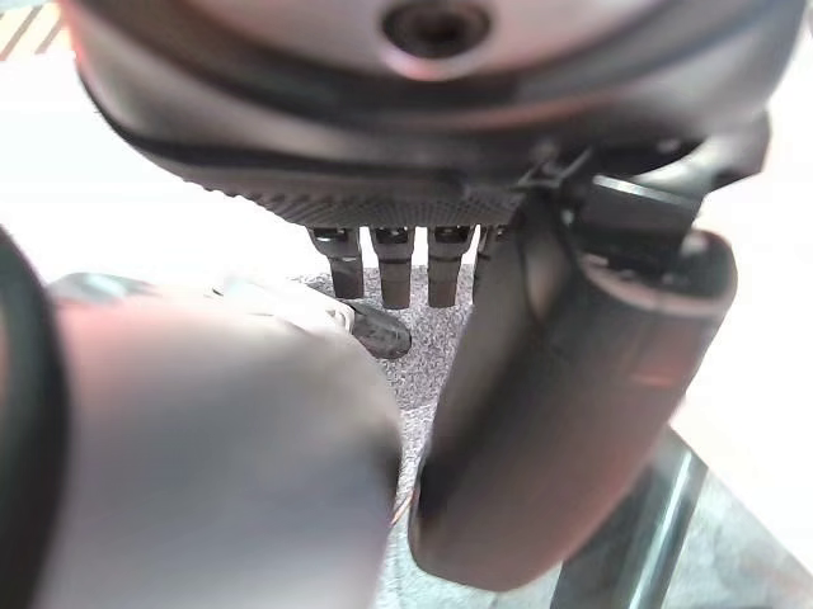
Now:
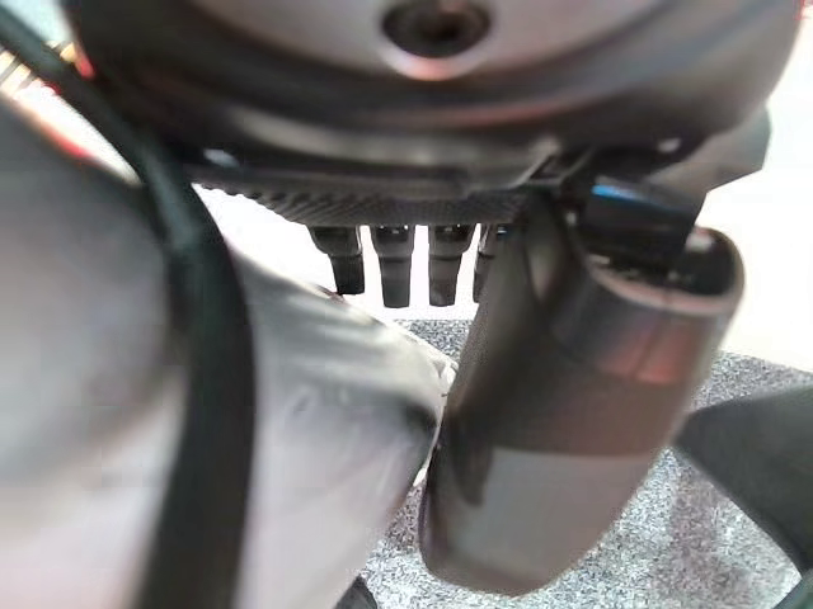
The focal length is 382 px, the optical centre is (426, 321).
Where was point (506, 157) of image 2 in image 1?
on the gripper
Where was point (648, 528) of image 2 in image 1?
hidden
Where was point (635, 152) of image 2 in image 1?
on the gripper
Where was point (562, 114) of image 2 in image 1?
on the gripper
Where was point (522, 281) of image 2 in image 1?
on the gripper
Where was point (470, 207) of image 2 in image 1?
on the gripper
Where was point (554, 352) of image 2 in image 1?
on the gripper
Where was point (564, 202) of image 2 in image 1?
on the gripper
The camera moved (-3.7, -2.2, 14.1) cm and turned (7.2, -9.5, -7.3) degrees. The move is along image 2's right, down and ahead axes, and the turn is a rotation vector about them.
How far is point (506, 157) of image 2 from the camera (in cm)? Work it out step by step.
Match in image 1: it moves with the camera, so can't triangulate
Depth ≈ 5.9 cm
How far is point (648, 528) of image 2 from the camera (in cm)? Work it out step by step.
Match in image 1: hidden, so can't triangulate
Depth ≈ 48.3 cm
